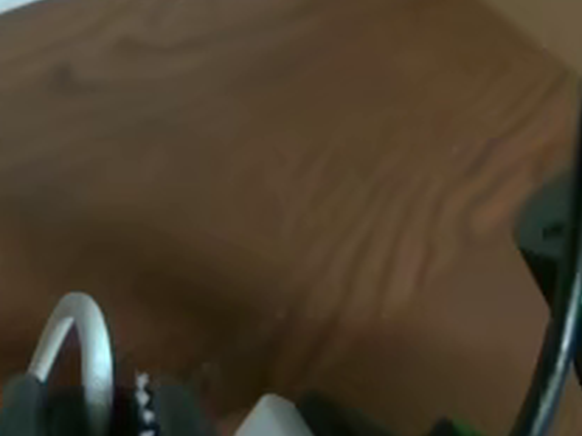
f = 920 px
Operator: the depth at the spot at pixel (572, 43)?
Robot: 915 mm.
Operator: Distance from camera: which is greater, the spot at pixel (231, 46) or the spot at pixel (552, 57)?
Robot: The spot at pixel (552, 57).
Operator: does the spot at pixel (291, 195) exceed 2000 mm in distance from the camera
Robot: No.
